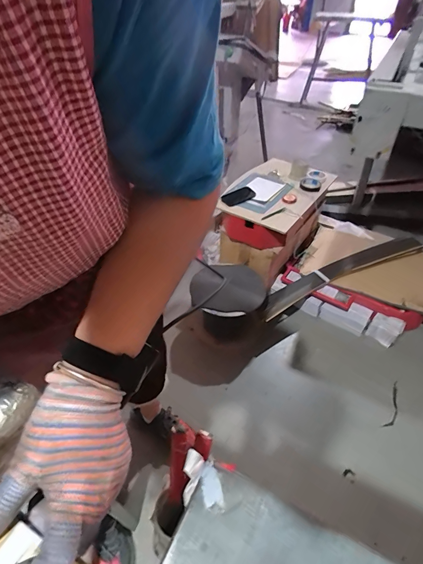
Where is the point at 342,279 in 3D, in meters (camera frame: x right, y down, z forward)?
(0.636, -0.013, 1.604)

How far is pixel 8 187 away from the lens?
19.3 cm

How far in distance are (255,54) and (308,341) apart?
4.065 feet

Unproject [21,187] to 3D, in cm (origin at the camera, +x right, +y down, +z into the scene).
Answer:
(-11.3, -5.6, 19.6)

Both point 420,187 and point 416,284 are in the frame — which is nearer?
point 416,284

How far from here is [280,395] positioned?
4.060 ft

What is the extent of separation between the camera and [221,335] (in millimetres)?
1439

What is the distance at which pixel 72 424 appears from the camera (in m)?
0.250

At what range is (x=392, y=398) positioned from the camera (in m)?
1.289

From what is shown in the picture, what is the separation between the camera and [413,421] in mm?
1238

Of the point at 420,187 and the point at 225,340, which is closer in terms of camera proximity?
the point at 225,340

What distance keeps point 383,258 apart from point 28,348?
1.566m

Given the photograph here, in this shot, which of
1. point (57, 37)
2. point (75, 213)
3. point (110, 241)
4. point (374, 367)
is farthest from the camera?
point (374, 367)

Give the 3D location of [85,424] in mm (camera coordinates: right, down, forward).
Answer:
(-98, 111, 256)

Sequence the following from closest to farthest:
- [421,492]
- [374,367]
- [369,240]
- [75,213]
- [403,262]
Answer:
1. [75,213]
2. [421,492]
3. [374,367]
4. [403,262]
5. [369,240]

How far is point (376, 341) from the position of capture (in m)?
1.438

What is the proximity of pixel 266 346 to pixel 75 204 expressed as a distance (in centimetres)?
126.8

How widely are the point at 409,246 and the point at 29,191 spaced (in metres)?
1.892

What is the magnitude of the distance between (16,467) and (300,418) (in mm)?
1079

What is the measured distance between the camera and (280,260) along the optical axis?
156.5 centimetres

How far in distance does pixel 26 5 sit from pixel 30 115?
4.5cm

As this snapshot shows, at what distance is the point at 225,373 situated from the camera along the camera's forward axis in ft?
4.339

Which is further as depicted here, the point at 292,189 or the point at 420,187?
the point at 420,187
